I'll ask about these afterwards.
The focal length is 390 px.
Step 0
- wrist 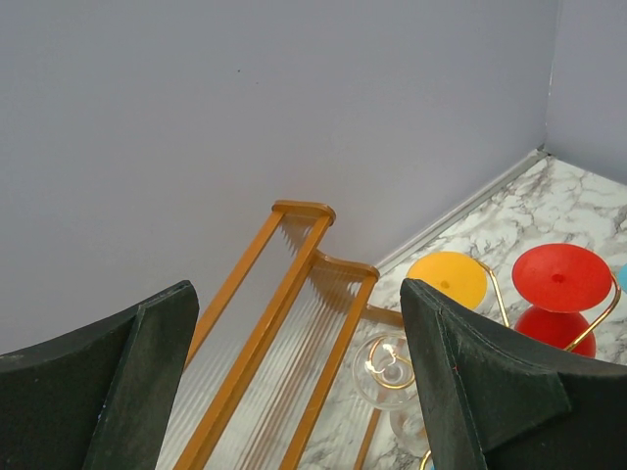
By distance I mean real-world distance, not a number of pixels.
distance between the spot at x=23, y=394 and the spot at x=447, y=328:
0.090 m
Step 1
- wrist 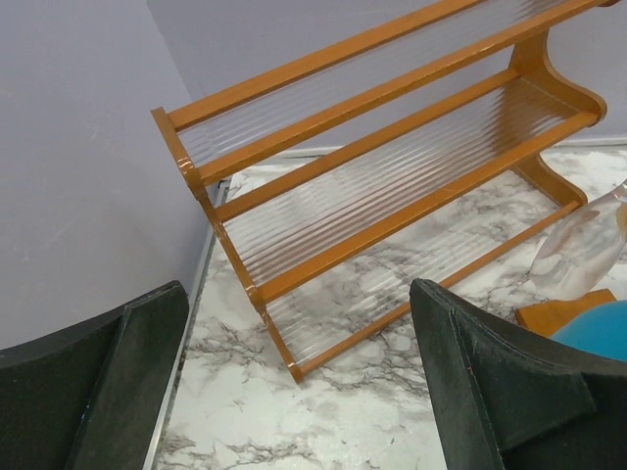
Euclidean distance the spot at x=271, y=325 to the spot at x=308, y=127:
0.273 m
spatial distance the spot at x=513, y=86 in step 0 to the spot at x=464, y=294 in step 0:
0.633 m
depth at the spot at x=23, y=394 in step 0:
0.060 m
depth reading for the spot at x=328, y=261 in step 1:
0.396 m
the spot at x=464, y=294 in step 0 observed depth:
0.352 m
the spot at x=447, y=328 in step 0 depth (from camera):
0.100 m
